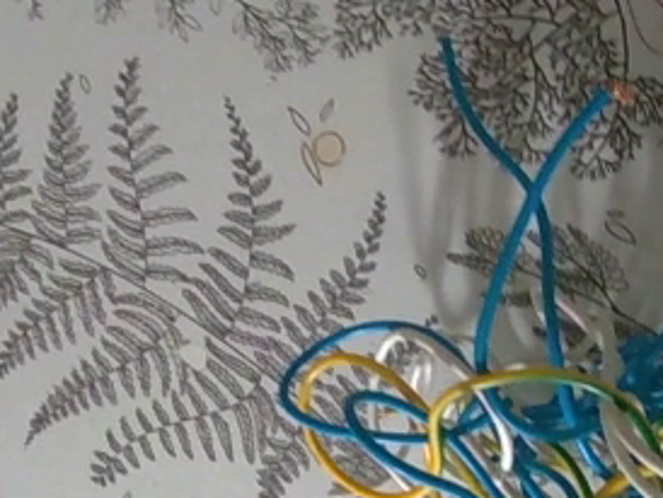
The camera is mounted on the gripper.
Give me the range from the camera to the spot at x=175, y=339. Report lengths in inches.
Around 8.8 in

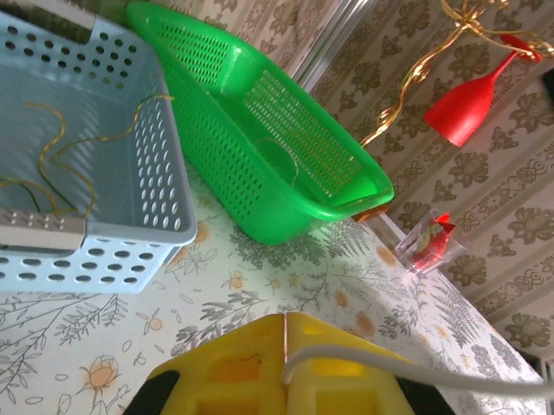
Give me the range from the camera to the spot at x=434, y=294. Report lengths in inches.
Around 21.2 in

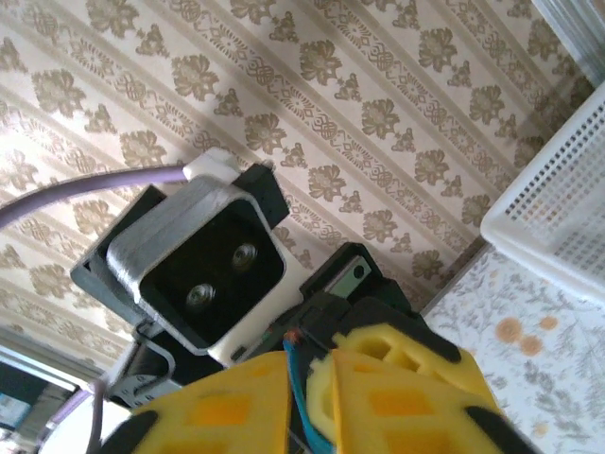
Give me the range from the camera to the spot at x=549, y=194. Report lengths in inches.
Around 21.3 in

